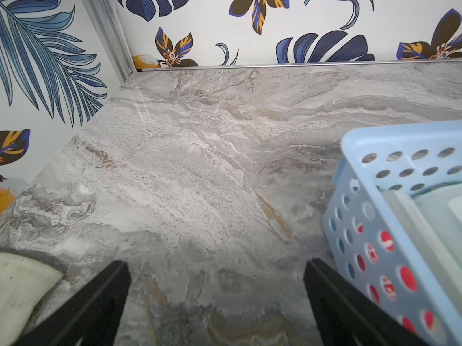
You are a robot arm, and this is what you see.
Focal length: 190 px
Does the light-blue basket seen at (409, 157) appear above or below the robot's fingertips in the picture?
above

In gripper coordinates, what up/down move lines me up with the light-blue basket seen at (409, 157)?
1.4 in up

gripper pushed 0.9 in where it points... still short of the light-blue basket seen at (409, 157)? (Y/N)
Y

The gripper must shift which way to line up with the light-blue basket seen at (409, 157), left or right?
right

